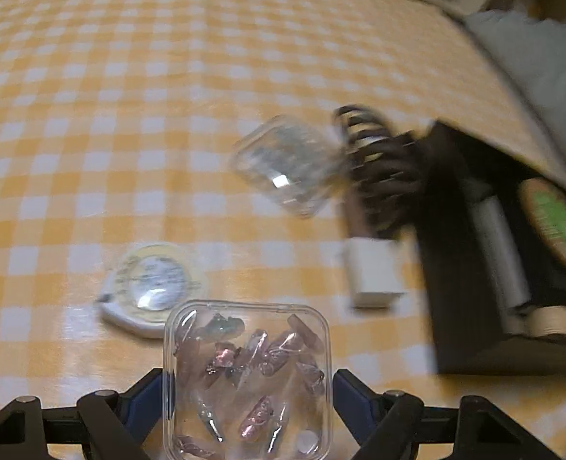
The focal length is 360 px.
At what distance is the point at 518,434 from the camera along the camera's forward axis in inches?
2.57

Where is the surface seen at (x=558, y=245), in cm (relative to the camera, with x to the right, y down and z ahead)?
(22.6, 0.1, 23.3)

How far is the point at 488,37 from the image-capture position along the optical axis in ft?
1.961

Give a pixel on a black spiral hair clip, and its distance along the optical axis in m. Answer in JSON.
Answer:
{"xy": [383, 166], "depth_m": 0.224}

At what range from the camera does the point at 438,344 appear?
0.697ft

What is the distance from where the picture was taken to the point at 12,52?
263mm

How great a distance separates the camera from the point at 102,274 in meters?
0.184

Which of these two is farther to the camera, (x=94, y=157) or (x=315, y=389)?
(x=94, y=157)

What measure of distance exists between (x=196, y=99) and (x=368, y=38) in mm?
289

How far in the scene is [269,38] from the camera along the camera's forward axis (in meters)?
0.375

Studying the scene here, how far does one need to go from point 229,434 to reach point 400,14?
2.208ft

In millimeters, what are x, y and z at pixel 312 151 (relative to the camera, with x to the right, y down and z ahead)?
(25, -64, 290)

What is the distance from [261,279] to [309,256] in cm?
3.8

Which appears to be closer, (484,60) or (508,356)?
(508,356)

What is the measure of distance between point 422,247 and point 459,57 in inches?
18.36

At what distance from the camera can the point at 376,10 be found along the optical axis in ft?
1.673

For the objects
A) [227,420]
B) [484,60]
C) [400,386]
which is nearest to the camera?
[227,420]

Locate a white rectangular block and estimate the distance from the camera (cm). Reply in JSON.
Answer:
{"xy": [373, 273], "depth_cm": 21.5}

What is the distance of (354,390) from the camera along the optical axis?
0.383 feet

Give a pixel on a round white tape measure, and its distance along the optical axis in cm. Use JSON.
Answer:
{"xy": [149, 287], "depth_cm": 17.2}
